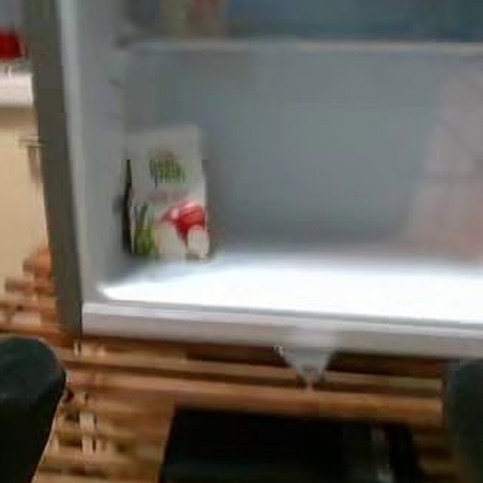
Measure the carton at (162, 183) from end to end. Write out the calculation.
Actual span ≈ 11.8 cm
Edge pixels: (160, 127), (167, 261)
Span in the image = √((167 - 160)² + (261 - 127)²) = 134 px
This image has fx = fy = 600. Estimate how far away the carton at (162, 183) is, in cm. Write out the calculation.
Distance from the camera = focal length · actual span / span in the image = 600 · 11.8 / 134 = 52.8 cm
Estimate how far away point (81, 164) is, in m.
0.43
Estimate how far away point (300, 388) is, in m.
0.45
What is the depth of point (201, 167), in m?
0.53
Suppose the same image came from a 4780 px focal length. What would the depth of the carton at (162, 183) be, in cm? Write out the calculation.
Distance from the camera = focal length · actual span / span in the image = 4780 · 11.8 / 134 = 420.9 cm
